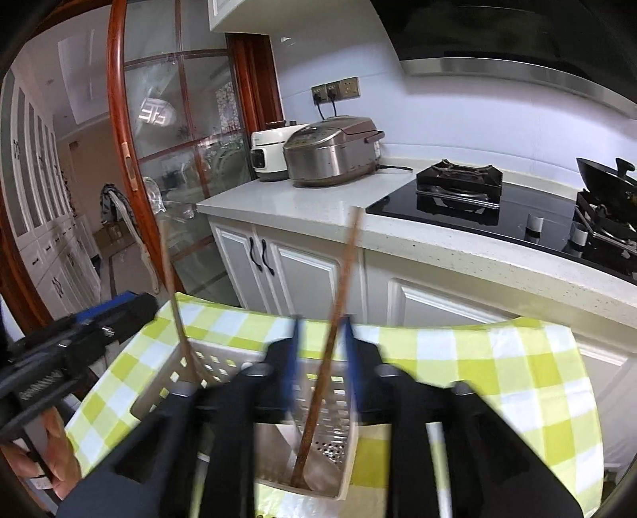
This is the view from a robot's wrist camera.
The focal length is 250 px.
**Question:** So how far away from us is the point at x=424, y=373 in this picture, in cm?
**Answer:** 26.6

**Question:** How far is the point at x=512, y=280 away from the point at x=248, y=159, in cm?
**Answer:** 133.8

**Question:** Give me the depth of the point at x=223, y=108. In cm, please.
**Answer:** 102.5

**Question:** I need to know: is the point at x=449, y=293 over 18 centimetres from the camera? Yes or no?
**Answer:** yes

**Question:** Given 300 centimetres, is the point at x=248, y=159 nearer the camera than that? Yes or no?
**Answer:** yes

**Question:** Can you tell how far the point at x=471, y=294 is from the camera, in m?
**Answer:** 0.362

